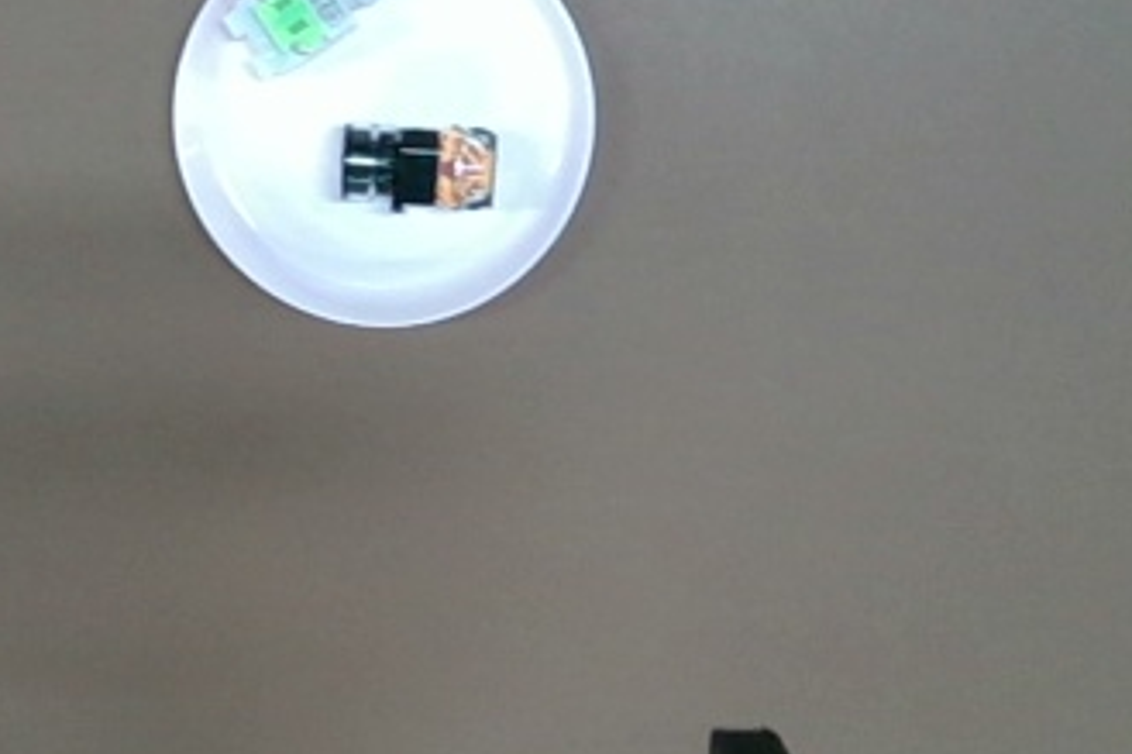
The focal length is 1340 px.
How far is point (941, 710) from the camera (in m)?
0.640
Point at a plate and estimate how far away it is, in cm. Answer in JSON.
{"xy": [476, 43], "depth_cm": 59.3}
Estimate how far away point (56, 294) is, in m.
0.622
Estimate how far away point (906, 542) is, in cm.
62.7
